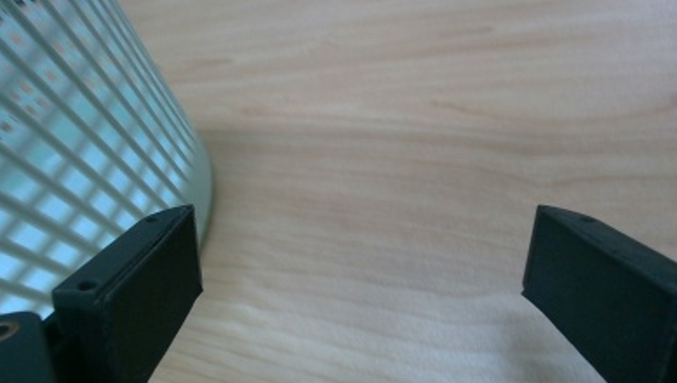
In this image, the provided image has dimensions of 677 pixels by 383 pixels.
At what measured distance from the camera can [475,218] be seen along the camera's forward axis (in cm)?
15.2

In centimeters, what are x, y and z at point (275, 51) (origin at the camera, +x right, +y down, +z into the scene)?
(-4.4, -9.8, 26.4)

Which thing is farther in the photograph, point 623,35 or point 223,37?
point 223,37

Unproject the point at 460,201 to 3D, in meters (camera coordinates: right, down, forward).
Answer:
(0.050, 0.004, 0.158)

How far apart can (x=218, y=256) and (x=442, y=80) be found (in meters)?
0.144

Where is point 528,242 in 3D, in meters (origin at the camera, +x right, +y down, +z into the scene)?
(0.070, 0.019, 0.141)

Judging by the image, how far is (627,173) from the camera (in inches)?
5.68

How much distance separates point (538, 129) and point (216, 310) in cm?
16.1

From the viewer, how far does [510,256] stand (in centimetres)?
14.0

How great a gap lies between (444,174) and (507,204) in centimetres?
2.9

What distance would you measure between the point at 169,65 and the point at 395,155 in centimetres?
21.9

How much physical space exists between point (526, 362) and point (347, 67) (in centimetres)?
17.8

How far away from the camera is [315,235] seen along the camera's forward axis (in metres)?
0.169

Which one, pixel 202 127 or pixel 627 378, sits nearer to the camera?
pixel 627 378

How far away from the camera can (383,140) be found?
188 millimetres

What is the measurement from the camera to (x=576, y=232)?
0.264 ft

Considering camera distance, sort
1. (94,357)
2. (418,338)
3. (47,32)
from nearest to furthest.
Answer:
(94,357) < (47,32) < (418,338)

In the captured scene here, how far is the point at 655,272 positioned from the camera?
0.065m

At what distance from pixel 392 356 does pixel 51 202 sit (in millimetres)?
122

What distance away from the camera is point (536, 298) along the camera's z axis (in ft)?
0.309

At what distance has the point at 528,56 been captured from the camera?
19.2 cm

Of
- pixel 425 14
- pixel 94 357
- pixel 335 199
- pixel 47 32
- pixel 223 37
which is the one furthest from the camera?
pixel 223 37

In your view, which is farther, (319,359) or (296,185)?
(296,185)
